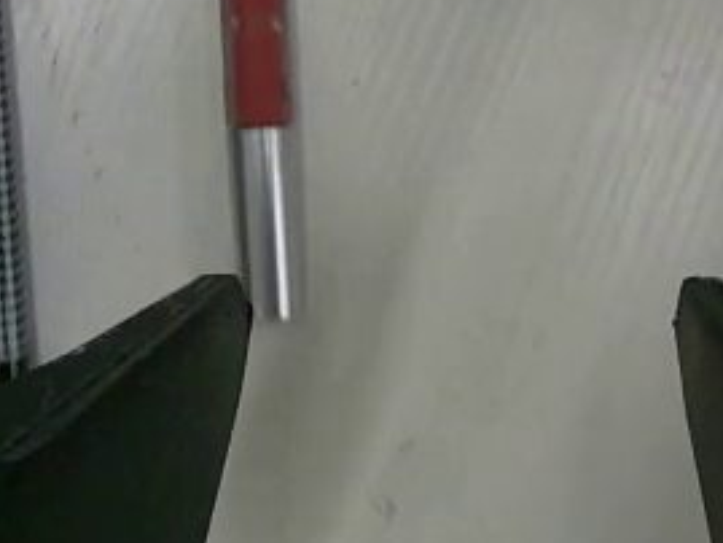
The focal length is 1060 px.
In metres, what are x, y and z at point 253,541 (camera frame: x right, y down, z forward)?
(-0.023, 0.059, 0.241)

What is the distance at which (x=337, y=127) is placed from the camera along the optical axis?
22.3cm

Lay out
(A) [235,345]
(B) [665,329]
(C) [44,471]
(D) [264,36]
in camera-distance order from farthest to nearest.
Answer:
(B) [665,329]
(D) [264,36]
(A) [235,345]
(C) [44,471]

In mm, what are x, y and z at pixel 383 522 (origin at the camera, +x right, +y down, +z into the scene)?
(5, 56, 242)

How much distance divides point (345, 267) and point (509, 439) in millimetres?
54

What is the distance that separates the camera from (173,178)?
0.734 feet

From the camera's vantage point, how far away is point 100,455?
10.1 cm

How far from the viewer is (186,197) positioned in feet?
0.738

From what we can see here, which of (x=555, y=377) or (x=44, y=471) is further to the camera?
(x=555, y=377)

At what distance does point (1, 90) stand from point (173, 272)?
0.162 ft

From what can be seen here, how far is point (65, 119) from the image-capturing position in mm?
220

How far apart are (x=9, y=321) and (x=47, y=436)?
14.1 centimetres

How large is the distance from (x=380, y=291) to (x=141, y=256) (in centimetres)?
5.0

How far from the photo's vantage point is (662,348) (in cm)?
23.5

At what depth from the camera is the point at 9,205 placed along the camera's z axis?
8.70 inches

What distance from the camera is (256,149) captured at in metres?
0.222

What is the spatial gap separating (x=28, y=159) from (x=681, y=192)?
138 mm

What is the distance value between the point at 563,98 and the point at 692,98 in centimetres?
2.9

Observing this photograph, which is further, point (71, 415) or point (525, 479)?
point (525, 479)

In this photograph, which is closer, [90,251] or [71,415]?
[71,415]

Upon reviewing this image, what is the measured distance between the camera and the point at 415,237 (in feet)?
0.748

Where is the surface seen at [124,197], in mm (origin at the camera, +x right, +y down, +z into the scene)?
(-48, -16, 224)

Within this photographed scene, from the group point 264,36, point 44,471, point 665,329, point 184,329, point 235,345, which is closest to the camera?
point 44,471
